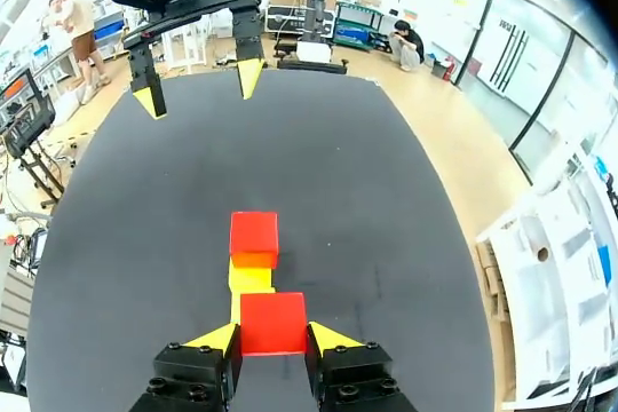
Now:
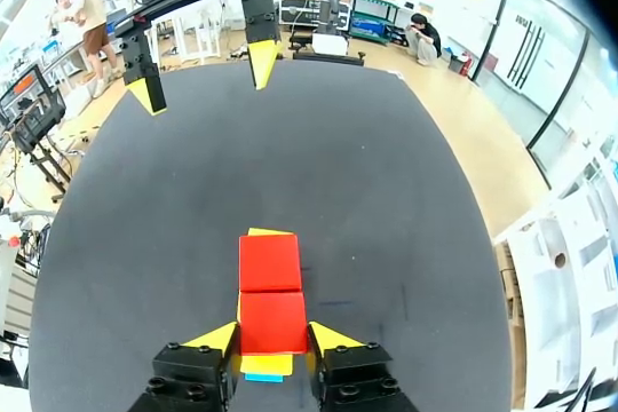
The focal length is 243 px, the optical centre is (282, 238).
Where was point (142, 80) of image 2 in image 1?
[147, 89]
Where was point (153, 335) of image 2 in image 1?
[148, 322]
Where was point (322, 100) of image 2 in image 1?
[303, 107]
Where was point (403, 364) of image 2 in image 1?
[382, 345]
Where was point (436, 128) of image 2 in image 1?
[411, 131]
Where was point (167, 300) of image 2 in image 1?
[161, 289]
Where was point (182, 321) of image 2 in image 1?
[175, 307]
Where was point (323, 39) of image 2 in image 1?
[307, 47]
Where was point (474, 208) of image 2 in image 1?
[447, 204]
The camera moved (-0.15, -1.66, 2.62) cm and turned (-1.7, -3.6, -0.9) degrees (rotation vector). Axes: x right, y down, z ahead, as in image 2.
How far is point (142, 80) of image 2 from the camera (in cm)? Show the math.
Match in image 1: (147, 89)
Lens distortion: too large to triangulate
Estimated depth ≈ 13.9 cm
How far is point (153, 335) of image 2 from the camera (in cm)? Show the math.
Match in image 1: (148, 322)
Lens distortion: too large to triangulate
Estimated depth ≈ 20.7 cm
